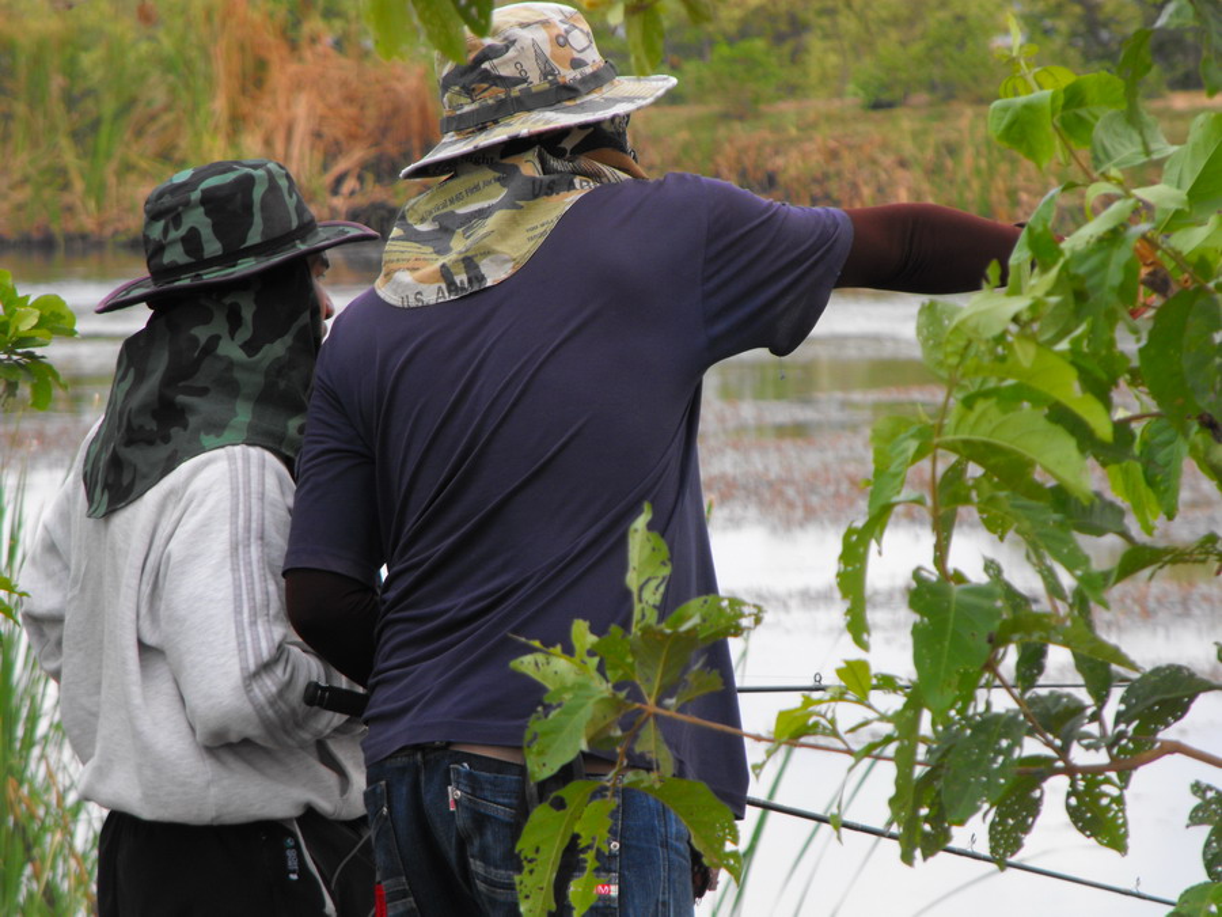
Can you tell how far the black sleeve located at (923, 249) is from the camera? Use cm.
262.4 cm.

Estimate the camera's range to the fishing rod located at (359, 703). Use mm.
2851 mm.

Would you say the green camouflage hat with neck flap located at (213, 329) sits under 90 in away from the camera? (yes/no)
No.

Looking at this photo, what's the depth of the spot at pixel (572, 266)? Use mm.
2590 mm.

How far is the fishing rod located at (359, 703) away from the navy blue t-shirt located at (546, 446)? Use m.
0.475 m.

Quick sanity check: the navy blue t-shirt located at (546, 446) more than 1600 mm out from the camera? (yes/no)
Yes.

